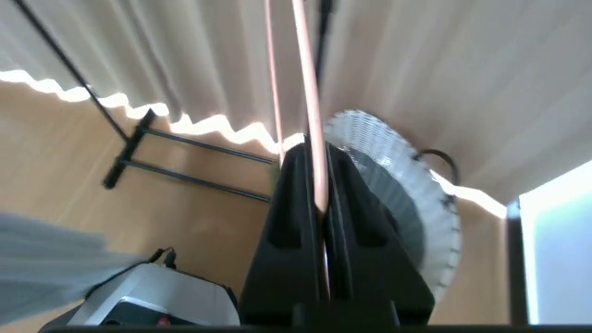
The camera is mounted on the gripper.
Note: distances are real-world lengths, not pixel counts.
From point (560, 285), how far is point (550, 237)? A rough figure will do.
6 inches

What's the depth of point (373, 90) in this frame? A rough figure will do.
36 inches

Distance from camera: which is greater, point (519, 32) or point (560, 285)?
point (560, 285)

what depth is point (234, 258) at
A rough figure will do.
41 inches

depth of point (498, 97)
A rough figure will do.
33 inches

